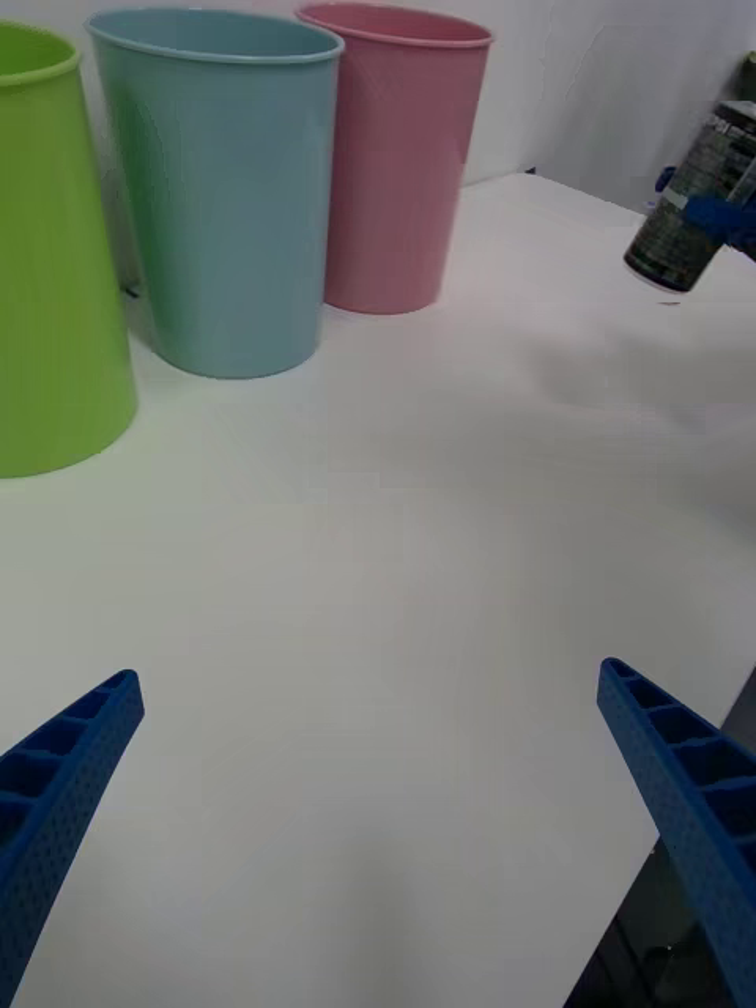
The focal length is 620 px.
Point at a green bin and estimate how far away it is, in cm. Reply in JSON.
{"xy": [63, 352], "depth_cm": 34.9}
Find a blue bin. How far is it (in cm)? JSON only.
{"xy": [224, 151], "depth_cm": 36.3}
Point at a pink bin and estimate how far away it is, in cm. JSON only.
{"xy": [405, 111], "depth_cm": 46.4}
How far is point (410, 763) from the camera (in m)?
0.302
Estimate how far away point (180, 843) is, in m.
0.264
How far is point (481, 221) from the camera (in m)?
0.808
